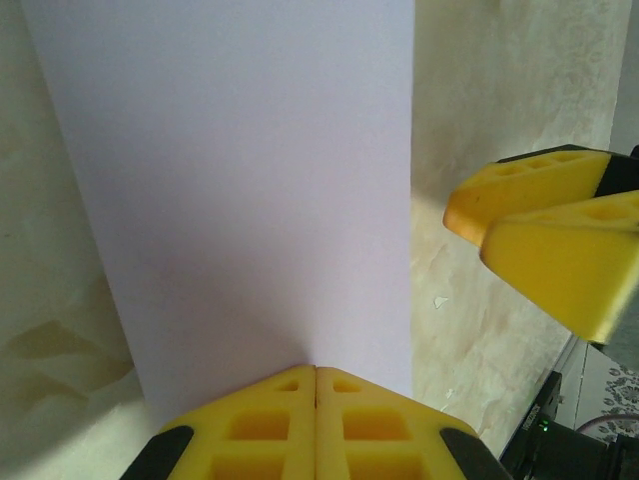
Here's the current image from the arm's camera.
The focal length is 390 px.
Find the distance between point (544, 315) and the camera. Approx. 0.39 m.
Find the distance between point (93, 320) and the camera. Approx. 0.08 m.
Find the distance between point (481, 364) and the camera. Approx. 0.28 m.
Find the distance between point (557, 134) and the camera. Approx. 0.31 m.
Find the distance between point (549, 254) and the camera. Approx. 0.11 m.
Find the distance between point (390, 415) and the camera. Approx. 0.07 m.
